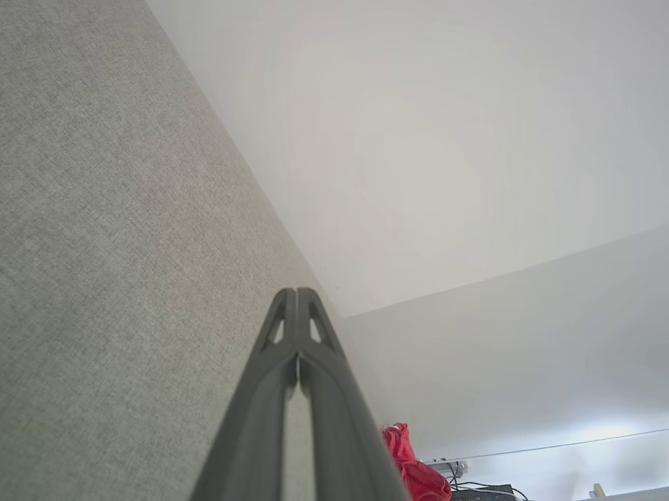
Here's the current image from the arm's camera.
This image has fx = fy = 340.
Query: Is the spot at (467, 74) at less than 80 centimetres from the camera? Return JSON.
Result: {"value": true}
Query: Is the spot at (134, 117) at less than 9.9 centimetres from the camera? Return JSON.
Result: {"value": false}
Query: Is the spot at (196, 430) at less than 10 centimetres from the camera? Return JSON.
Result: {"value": false}
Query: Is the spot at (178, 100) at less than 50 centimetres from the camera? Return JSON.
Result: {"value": true}
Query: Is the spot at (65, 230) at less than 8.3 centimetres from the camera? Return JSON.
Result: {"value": false}
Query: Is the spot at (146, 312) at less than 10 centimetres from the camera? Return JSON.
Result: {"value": false}
